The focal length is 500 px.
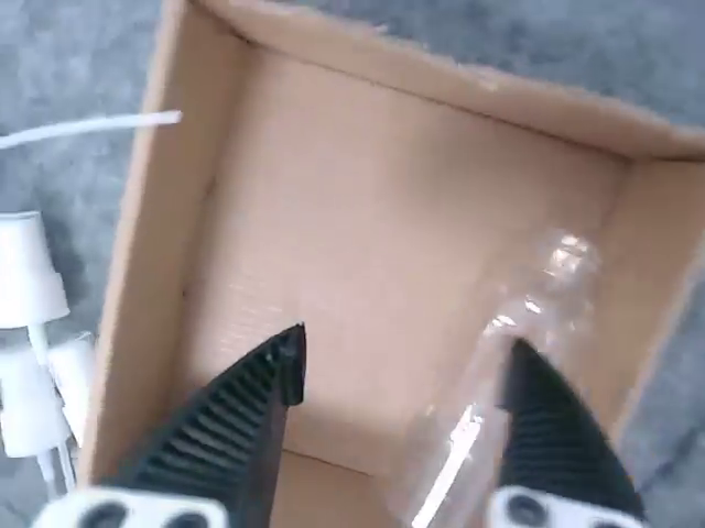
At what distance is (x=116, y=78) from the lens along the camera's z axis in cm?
18.6

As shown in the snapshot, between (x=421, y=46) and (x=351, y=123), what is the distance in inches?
1.45

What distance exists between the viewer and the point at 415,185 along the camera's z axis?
0.641 feet

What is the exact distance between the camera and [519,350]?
0.123 metres

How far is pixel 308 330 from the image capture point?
206 mm

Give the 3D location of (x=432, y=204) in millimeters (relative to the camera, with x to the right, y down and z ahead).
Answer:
(28, -24, 197)

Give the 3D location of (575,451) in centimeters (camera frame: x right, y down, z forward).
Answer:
(3.8, 3.3, 8.8)

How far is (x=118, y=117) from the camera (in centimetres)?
18.9

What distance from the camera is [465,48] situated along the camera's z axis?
0.179 metres

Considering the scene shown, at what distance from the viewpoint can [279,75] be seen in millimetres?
188

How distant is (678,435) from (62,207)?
0.843 ft

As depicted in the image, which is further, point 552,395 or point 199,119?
point 199,119

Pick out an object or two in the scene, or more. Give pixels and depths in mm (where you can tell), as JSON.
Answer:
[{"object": "clear bottle", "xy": [496, 364]}, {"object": "cardboard box", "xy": [332, 220], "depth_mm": 199}]

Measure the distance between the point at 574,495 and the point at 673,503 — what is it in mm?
162

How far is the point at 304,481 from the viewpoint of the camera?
207 millimetres

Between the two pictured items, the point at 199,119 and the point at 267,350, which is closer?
the point at 267,350

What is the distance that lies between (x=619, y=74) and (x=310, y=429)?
0.597 ft
